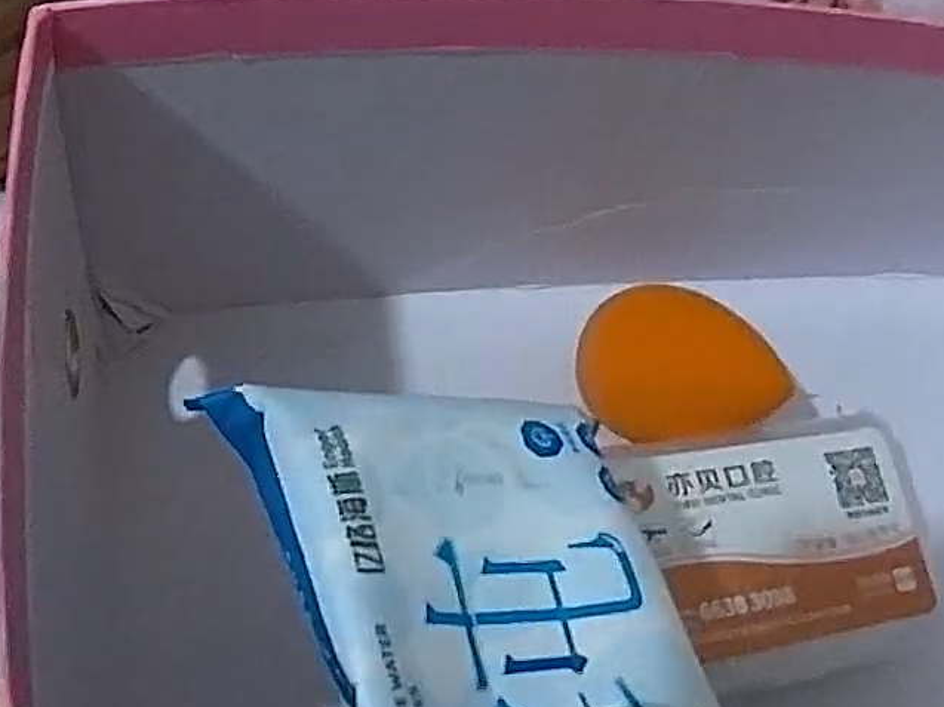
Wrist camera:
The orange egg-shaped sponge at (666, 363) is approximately 48mm in width.
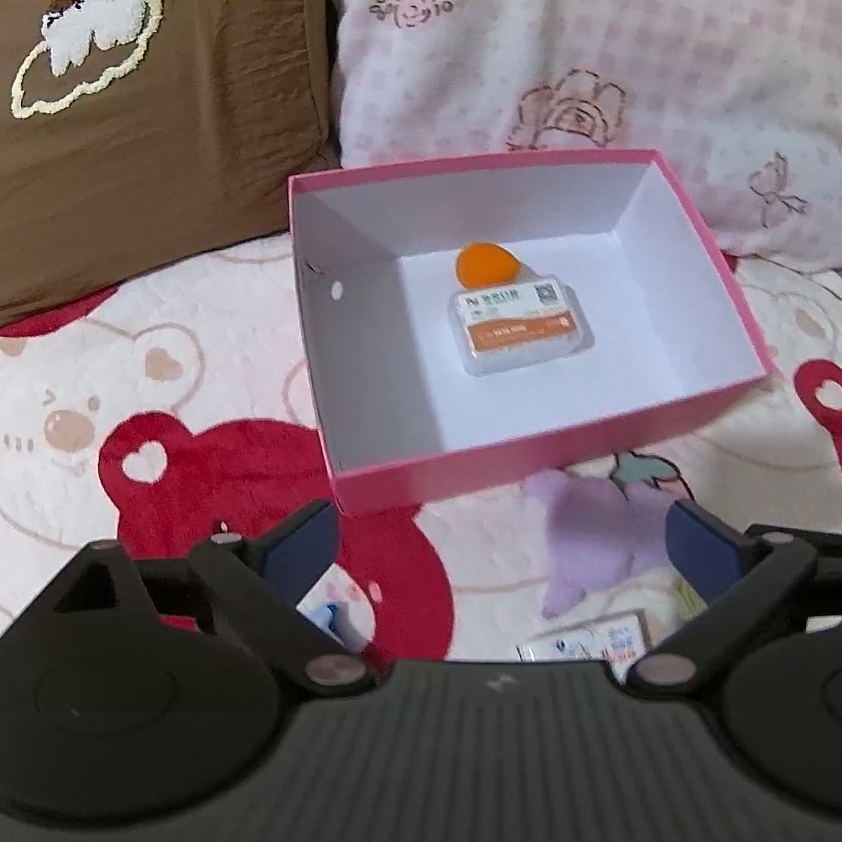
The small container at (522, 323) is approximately 63mm in width.
